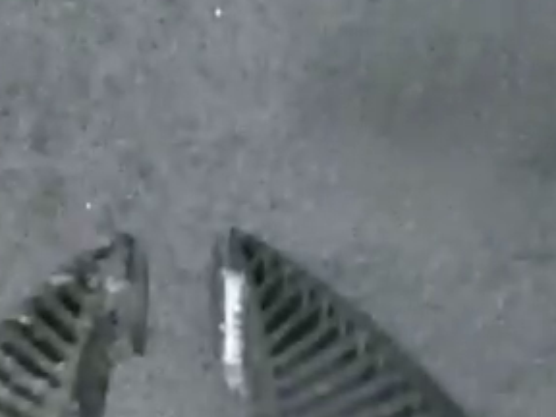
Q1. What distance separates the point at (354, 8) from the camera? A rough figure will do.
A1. 145mm.

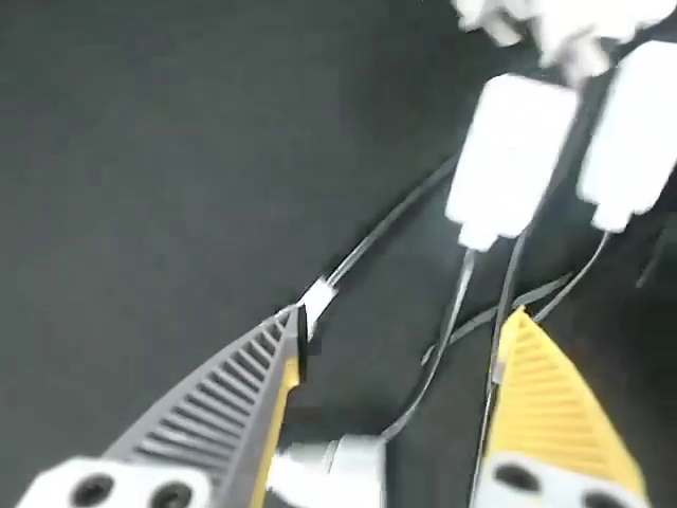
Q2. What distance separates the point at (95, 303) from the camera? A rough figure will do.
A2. 296mm.

